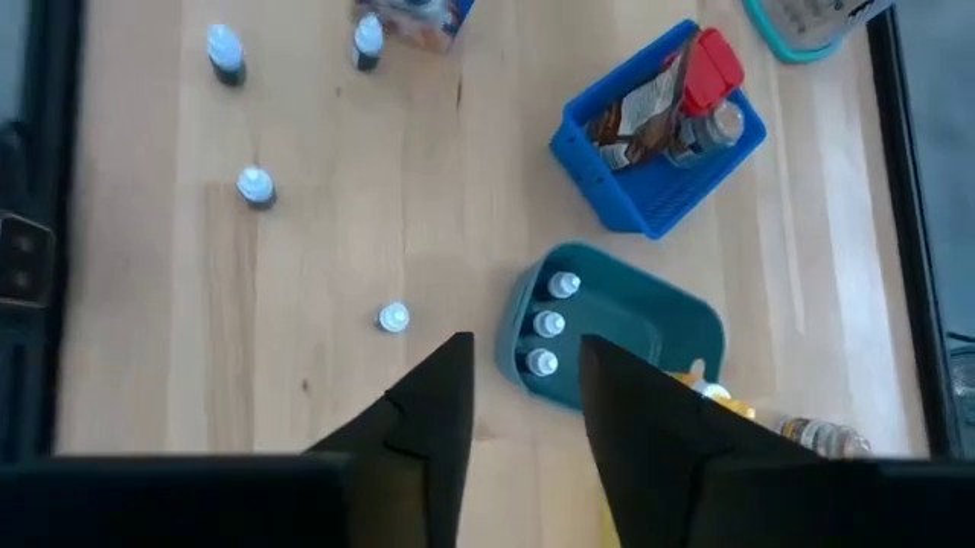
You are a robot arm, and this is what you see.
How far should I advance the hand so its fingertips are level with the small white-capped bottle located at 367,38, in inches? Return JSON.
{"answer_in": 10.0}
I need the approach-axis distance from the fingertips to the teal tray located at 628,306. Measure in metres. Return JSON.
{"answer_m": 0.252}
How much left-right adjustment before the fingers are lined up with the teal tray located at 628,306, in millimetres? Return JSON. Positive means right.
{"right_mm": 99}
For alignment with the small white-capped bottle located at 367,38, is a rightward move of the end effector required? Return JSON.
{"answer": false}
